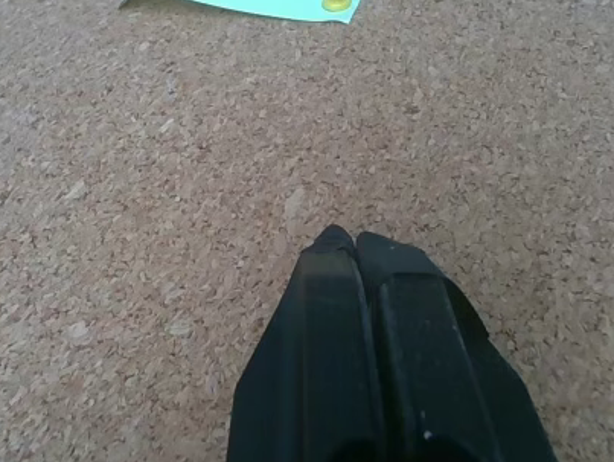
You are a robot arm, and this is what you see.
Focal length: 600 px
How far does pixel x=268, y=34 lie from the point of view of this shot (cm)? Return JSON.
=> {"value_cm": 15.6}
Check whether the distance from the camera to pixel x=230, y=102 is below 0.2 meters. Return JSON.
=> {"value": true}
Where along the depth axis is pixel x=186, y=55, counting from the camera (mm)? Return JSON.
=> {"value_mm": 155}
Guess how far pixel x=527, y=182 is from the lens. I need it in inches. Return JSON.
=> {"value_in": 4.5}
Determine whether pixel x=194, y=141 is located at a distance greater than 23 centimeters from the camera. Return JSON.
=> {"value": false}
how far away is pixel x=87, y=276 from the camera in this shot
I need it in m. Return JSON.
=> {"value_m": 0.115}
